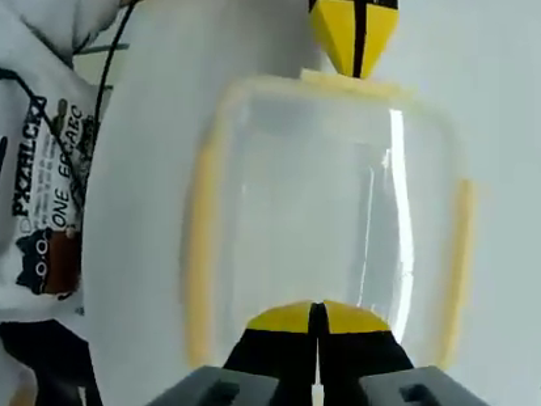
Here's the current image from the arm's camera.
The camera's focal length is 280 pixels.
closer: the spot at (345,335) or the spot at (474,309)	spot at (345,335)
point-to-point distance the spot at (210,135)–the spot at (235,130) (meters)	0.020
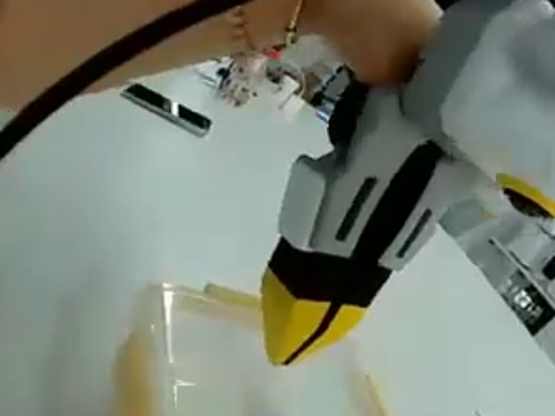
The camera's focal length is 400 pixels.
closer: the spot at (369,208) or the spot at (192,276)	spot at (369,208)
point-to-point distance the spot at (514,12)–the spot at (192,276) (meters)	0.293
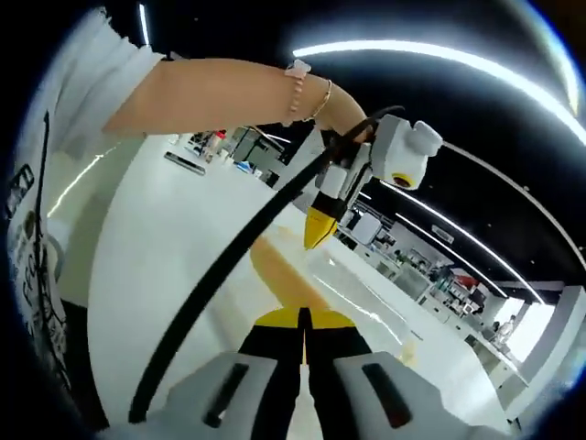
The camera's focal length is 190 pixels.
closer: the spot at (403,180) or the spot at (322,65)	spot at (403,180)
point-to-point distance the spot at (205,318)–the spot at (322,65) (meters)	3.299
